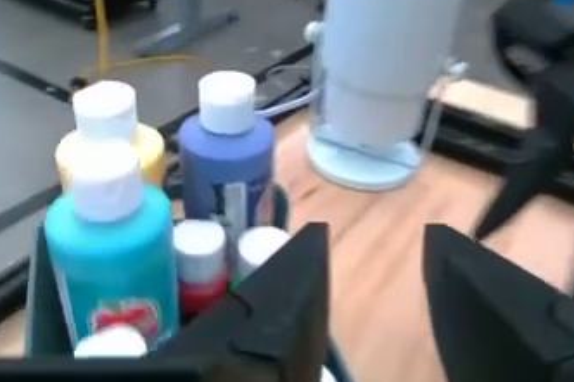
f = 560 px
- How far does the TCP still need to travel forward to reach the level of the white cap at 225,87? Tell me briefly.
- The white cap at 225,87 is 0.18 m ahead.
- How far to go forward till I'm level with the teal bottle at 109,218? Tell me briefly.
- Approximately 0.10 m.
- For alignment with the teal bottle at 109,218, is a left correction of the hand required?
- Yes
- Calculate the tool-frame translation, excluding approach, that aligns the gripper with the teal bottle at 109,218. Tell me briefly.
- The gripper should go 0.10 m left and 0.04 m down.
